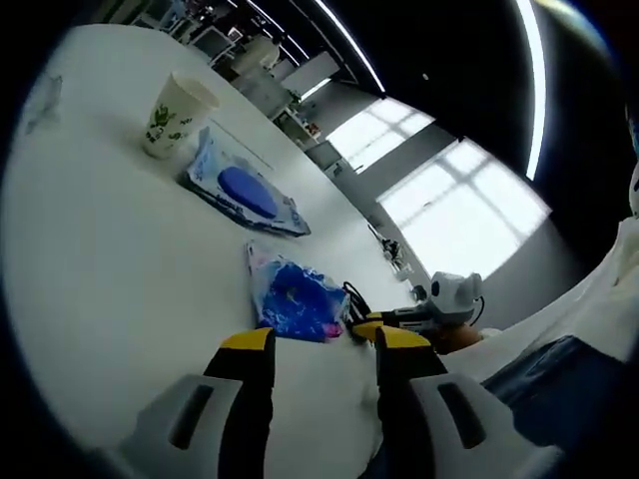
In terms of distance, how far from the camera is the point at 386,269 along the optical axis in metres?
0.946

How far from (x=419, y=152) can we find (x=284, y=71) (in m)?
4.463

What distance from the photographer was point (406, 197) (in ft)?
8.702

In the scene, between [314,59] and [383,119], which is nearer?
[383,119]

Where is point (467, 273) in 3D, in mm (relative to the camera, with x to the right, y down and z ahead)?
(1503, 393, 1852)

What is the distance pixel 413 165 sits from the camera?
8.984 ft

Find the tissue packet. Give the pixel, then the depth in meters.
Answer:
(295, 299), 0.225 meters

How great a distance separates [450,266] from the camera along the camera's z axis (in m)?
1.996

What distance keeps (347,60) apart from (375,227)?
4.445 meters

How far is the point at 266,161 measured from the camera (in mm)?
465

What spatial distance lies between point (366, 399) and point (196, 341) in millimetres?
221

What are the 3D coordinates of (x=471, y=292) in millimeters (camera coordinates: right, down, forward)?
(203, 78, 236)

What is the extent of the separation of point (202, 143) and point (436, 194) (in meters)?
2.748

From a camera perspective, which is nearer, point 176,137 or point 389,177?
point 176,137

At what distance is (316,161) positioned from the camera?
2.958 meters

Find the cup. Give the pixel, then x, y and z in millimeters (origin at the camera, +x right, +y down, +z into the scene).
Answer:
(169, 116), at (-150, -115, 134)

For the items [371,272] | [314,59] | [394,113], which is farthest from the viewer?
[314,59]

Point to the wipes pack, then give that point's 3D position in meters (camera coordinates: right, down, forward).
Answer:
(246, 190), at (-0.111, -0.065, 0.273)

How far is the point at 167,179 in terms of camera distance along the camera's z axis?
16.6 cm

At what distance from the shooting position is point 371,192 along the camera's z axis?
2.939 metres
